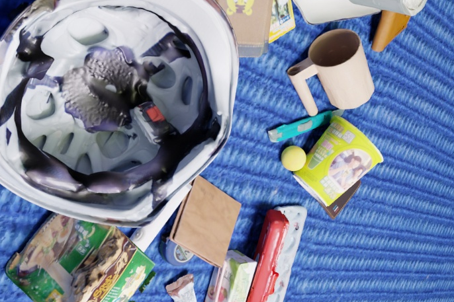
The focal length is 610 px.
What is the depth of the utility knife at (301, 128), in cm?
99.5
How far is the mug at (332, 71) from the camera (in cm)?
95.9
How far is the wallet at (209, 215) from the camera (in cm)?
86.4
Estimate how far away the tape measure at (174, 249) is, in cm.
85.3
